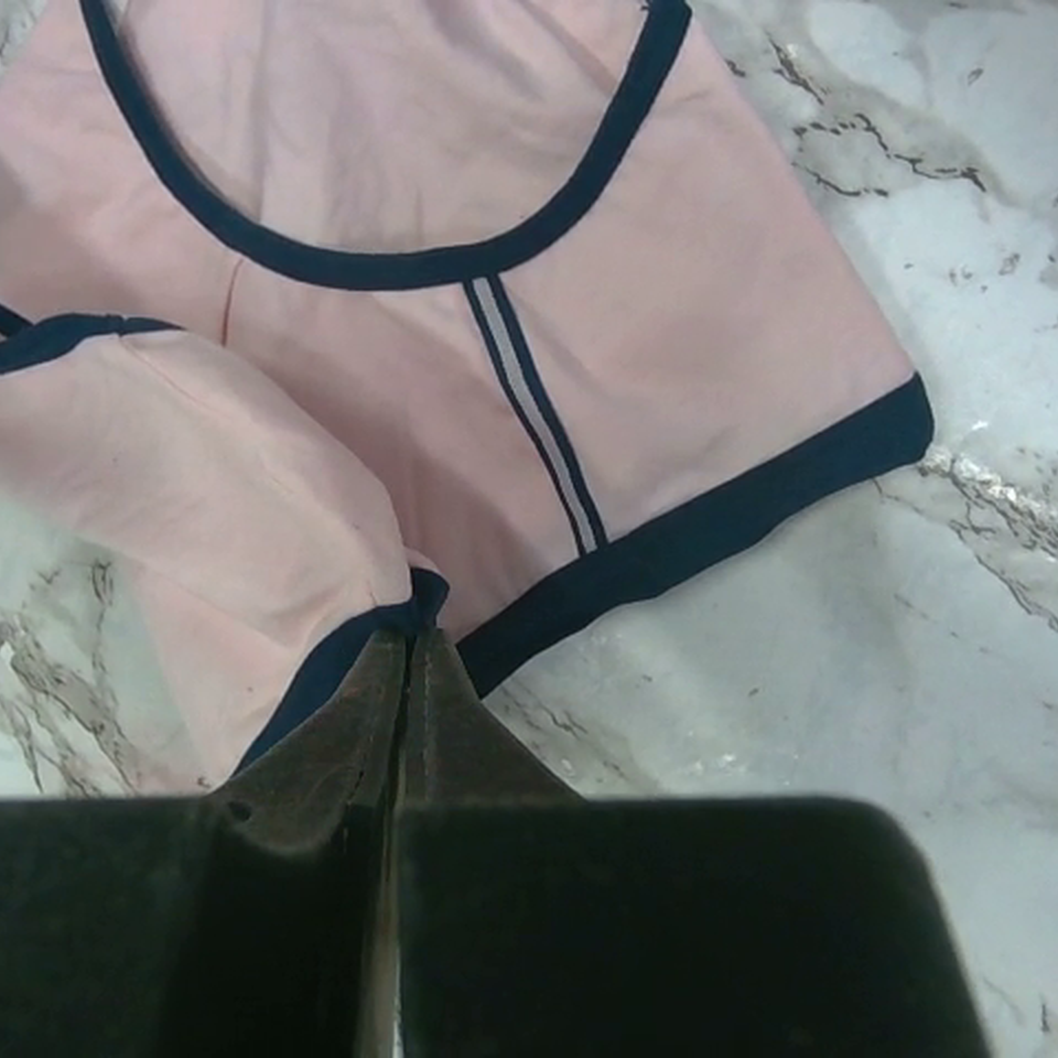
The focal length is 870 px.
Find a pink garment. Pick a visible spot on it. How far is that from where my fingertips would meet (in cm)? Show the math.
Where the fingertips would meet: at (415, 648), depth ~ 14.9 cm
Pink garment: at (492, 254), depth ~ 19.9 cm
Forward = object depth - fingertip depth = 19.9 - 14.9 = 5.0 cm
Right of the fingertips ~ 1.6 cm
Down from the fingertips ~ -8.4 cm
Distance = sqrt(forward**2 + right**2 + down**2) = sqrt(5.0**2 + 1.6**2 + (-8.4)**2) = 9.9 cm
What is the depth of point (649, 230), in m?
0.19
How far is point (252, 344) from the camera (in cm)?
22.5
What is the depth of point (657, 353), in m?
0.19
